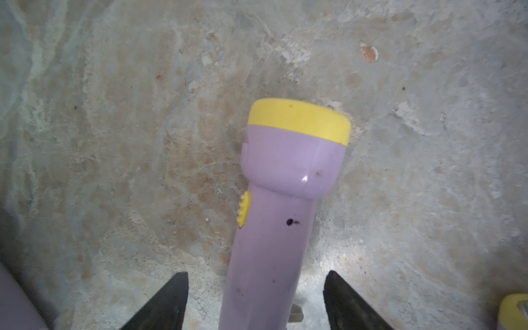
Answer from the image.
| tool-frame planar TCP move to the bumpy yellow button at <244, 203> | left 0.6cm; up 3.8cm |
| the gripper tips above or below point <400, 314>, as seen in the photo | above |
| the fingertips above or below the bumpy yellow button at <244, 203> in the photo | below |
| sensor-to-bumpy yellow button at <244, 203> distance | 8.6cm |
